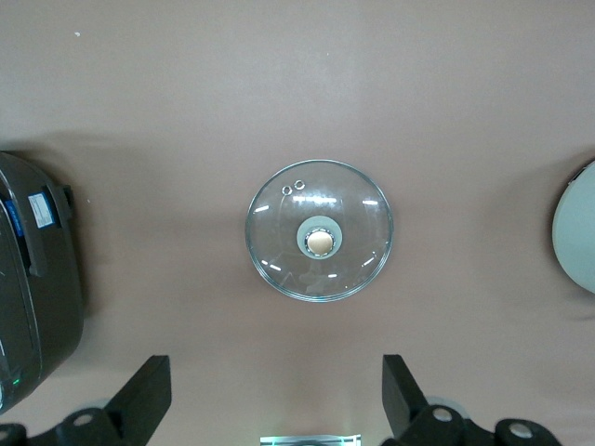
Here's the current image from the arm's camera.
Question: how much further does the gripper need to advance to be level with the lid @ (319,220)
Measure in m.
Answer: 0.394 meters.

Question: How big a vertical shift, in the end effector's frame, aims the gripper at the lid @ (319,220) in m?
Answer: 0.038 meters up.

Question: If the gripper were to line up with the lid @ (319,220), would it shift left or right?
Answer: Right.

